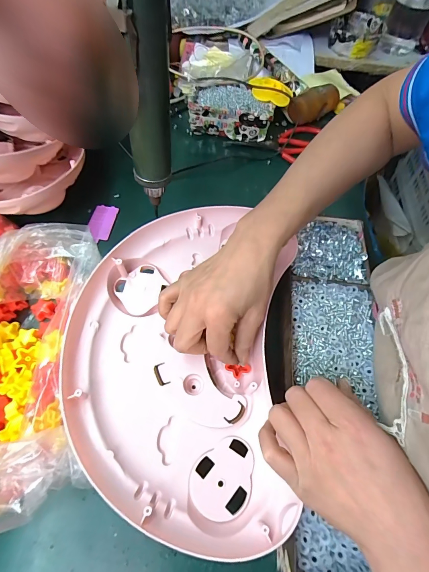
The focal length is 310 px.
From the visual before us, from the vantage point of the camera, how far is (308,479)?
0.754ft

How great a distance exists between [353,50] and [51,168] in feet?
2.116

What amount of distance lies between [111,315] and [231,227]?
0.183 m

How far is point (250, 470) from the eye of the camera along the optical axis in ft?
0.910

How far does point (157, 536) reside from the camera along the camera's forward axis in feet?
0.740

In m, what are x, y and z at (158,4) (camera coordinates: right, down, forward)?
(-0.040, -0.199, 0.217)

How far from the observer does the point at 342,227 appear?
0.414m

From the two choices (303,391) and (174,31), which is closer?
(303,391)

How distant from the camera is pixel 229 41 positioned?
63.5cm

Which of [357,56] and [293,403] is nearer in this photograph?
[293,403]

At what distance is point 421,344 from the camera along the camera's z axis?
0.202 metres

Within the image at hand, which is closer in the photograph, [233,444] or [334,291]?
[233,444]

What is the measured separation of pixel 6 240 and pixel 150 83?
0.230 metres

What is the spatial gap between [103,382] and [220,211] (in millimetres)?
237

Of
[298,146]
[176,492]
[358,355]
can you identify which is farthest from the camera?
[298,146]

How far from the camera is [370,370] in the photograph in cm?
32.3

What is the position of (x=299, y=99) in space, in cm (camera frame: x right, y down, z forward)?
(15.0, -32.9, 54.0)

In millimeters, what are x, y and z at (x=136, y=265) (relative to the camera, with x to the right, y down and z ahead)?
(-94, -25, 370)

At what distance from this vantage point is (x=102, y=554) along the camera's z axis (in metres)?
0.272

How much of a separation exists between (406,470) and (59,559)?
297 millimetres

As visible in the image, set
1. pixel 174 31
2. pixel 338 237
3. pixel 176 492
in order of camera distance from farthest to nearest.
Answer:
pixel 174 31, pixel 338 237, pixel 176 492

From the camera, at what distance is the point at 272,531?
0.793 ft

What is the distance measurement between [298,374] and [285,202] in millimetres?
178
